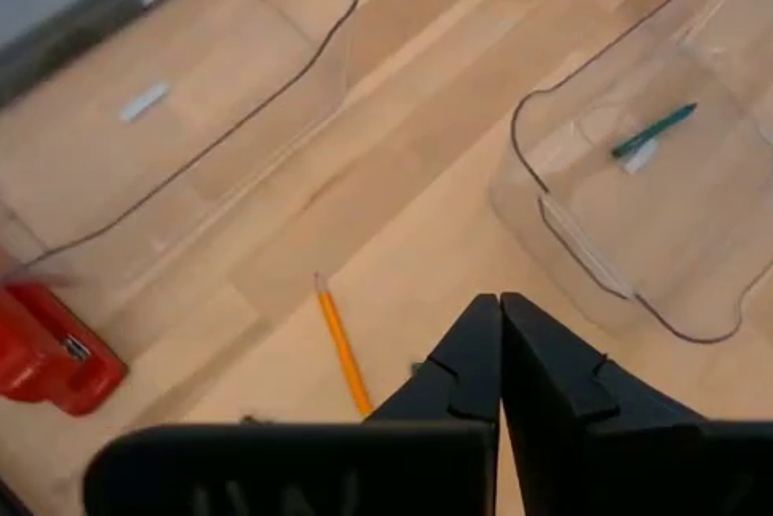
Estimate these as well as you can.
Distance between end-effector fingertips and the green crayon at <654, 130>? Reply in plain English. About 36.0 cm straight-line.
